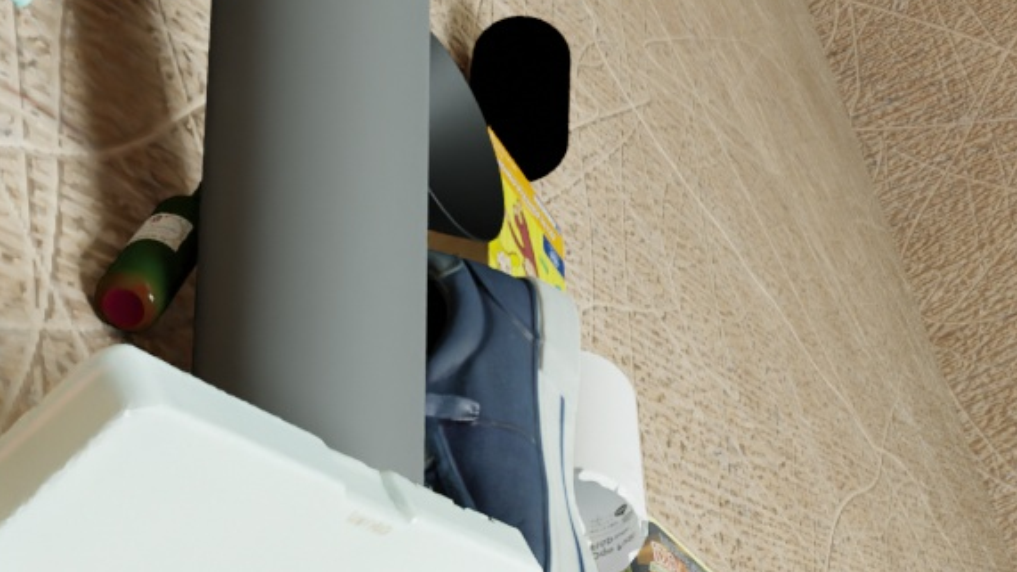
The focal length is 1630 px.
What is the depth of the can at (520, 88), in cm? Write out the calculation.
Opposite edges: (528, 16), (528, 179)
Physical size ≈ 10.0 cm
Size in the image = 179 - 16 = 163 px
Distance from the camera = focal length × physical size / size in the image = 1630 × 10.0 / 163 = 100.0 cm
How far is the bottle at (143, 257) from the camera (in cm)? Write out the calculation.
Opposite edges: (198, 191), (100, 319)
Physical size ≈ 6.0 cm
Size in the image = √((198 - 100)² + (319 - 191)²) = 161 px
Distance from the camera = focal length × physical size / size in the image = 1630 × 6.0 / 161 = 60.7 cm
